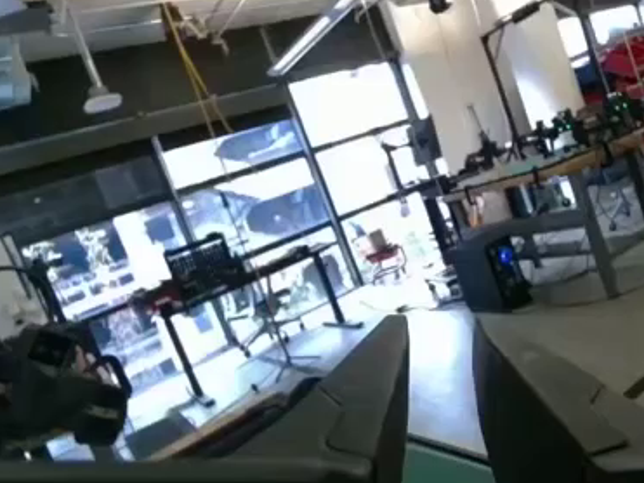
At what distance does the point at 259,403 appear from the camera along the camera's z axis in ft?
2.886

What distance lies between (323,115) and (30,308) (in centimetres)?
301.1

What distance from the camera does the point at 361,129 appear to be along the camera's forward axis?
559.2cm

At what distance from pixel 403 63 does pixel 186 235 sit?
8.405 ft

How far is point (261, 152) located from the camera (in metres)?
5.414

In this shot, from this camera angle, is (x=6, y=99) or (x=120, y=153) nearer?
(x=6, y=99)

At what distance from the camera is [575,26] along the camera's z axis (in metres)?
4.720

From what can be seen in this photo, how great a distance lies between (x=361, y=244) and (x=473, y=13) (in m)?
2.435

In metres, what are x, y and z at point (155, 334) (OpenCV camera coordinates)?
(-1.334, 0.758, 4.807)

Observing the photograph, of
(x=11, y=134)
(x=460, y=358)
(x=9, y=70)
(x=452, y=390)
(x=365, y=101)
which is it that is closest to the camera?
(x=452, y=390)

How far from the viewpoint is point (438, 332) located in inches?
150.79

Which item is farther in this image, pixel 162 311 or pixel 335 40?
pixel 335 40

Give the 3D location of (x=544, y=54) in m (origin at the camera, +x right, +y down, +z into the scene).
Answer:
(1.927, -1.624, 4.735)

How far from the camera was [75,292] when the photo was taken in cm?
489.3

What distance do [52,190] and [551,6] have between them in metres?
4.484

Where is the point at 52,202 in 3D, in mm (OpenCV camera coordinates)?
(-2169, -315, 4935)

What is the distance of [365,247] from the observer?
5454 mm

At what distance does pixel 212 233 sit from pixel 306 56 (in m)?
1.955

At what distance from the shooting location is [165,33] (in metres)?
5.117

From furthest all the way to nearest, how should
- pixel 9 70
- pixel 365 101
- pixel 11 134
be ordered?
pixel 365 101 > pixel 11 134 > pixel 9 70

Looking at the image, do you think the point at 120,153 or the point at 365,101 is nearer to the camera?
the point at 120,153

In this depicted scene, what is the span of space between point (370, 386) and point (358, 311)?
16.437 ft

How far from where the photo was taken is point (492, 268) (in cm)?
377.9
